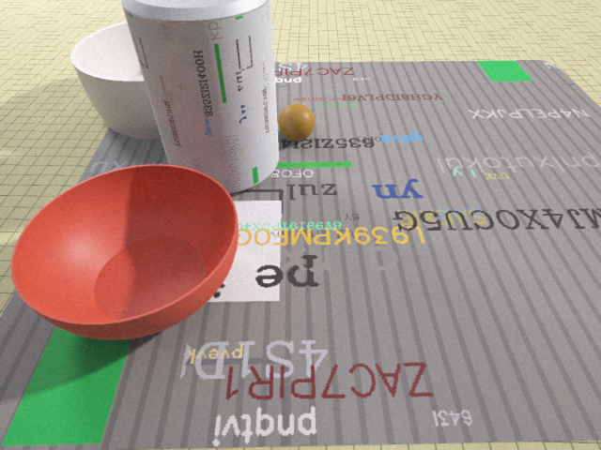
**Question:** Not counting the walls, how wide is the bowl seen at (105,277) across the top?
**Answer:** About 95 mm

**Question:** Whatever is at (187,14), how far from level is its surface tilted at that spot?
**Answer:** About 45 deg

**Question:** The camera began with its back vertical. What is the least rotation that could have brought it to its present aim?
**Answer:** About 46 deg

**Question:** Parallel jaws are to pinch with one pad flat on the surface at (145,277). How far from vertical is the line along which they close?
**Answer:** About 0 deg

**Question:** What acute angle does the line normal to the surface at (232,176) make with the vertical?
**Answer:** About 90 deg

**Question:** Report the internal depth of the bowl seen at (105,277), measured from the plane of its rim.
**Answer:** About 36 mm

